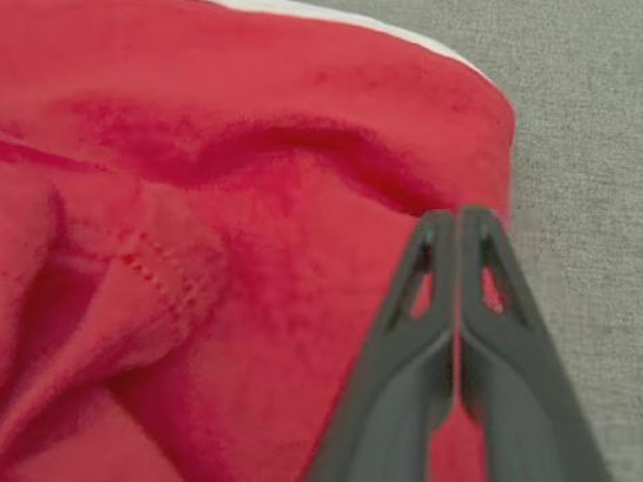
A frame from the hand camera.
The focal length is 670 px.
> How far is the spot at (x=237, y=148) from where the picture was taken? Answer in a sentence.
Measured from the camera, the spot at (x=237, y=148) is 15.1 cm away.
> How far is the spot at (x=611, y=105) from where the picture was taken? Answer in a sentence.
Measured from the camera, the spot at (x=611, y=105) is 21.1 cm away.
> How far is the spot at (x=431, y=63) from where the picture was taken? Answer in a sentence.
Measured from the camera, the spot at (x=431, y=63) is 16.3 cm away.
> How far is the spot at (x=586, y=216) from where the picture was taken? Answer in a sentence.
Measured from the camera, the spot at (x=586, y=216) is 18.3 cm away.
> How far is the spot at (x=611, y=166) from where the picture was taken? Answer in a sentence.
Measured from the camera, the spot at (x=611, y=166) is 19.4 cm away.
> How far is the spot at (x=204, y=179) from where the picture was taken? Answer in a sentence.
Measured from the camera, the spot at (x=204, y=179) is 15.2 cm away.
